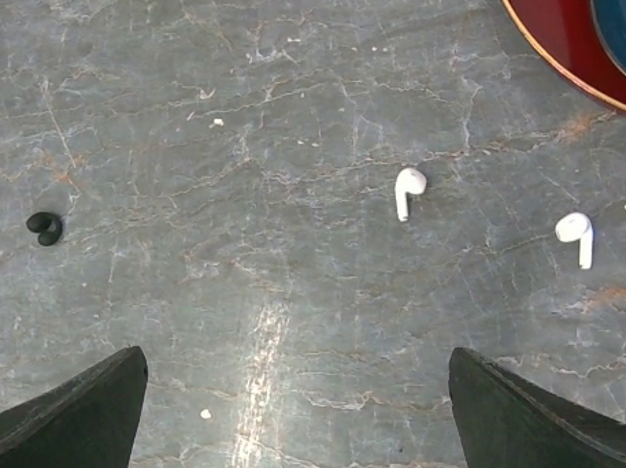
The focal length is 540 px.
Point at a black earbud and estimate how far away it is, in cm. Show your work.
Pixel: (45, 223)
Edges: (36, 213), (57, 240)
Size in the image = sqrt((57 - 36)^2 + (240 - 213)^2) = 34 px
Real size: about 2.5 cm
Depth = focal length * real size / size in the image = 540 * 2.5 / 34 = 39.7 cm
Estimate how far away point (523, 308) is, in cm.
30.9
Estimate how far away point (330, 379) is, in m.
0.338
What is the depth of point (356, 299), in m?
0.338
